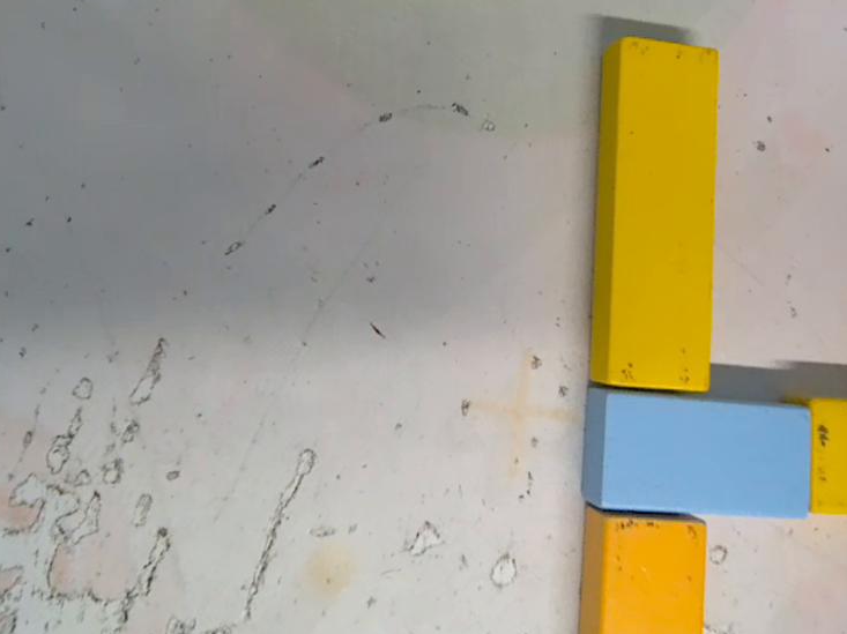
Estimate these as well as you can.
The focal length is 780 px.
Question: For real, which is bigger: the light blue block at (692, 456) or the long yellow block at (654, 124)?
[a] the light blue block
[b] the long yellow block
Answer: [b] the long yellow block

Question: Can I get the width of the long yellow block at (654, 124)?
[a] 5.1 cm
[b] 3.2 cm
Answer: [b] 3.2 cm

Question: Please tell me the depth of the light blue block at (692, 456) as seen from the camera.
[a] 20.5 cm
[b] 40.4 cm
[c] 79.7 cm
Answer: [a] 20.5 cm

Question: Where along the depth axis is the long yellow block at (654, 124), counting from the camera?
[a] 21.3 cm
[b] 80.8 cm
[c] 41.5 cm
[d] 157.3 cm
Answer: [a] 21.3 cm

